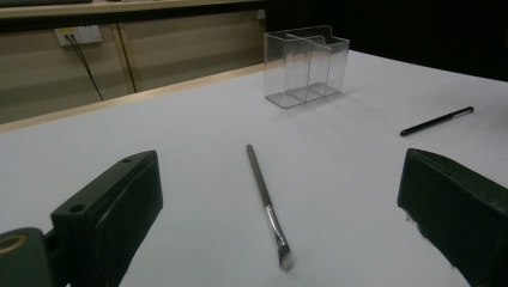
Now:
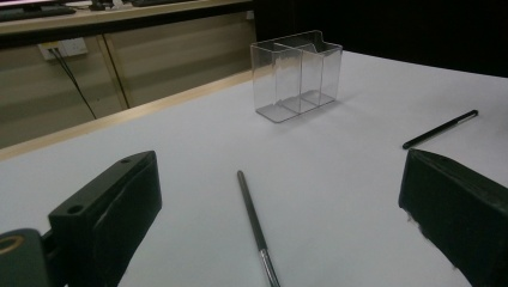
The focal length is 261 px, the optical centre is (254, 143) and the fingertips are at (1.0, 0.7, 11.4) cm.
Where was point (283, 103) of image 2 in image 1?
[291, 92]
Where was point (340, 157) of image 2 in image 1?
[343, 140]
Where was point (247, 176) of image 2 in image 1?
[256, 151]
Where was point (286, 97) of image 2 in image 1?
[295, 87]
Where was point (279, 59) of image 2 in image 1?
[290, 53]
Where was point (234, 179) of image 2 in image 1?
[243, 154]
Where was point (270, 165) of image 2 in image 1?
[277, 144]
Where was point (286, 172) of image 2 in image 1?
[292, 151]
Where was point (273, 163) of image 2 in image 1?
[280, 142]
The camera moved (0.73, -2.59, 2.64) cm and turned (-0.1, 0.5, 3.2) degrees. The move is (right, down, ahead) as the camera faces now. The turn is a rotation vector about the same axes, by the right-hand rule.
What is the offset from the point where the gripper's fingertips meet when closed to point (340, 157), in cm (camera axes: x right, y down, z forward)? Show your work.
Match in image 1: (343, 140)
Lens distortion: small
With the camera's turn undone = (343, 140) rotated by (0.1, -0.5, -3.2) degrees = (340, 135)
Parallax in y = 135 - 157 = -22 px
Pixels from centre = 135 - 143 = -8 px
Depth = (focal length * move down - pixels from centre * move ahead) / parallax = (261 * (-2.59) - (-8) * 2.64) / (-22) = (-675.99 - (-21.12)) / (-22) = -654.87 / (-22) = 29.8 cm
Right of the camera = (x - centre x) * depth / focal length = (340 - 254) * 29.8 / 261 = 9.8 cm
Down from the camera = (y - centre y) * depth / focal length = (157 - 143) * 29.8 / 261 = 1.6 cm
Offset = (right, down, depth) - fingertips = (9.8, 1.6, 29.8) - (1.0, 0.7, 11.4) = (8.8, 0.9, 18.4) cm
Between the fingers? no
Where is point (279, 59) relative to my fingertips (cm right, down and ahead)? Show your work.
Match in image 1: (290, 53)
Lens distortion: small
With the camera's turn undone = (290, 53) rotated by (0.1, -0.5, -3.2) degrees = (283, 51)
Parallax in y = 51 - 59 = -8 px, too small to triangulate
Depth ~ 32.0 cm
Right of the camera ~ 3.1 cm
Down from the camera ~ -10.5 cm
Offset = (right, down, depth) - fingertips = (3.1, -10.5, 32.0) - (1.0, 0.7, 11.4) = (2.1, -11.2, 20.6) cm
Between the fingers? no
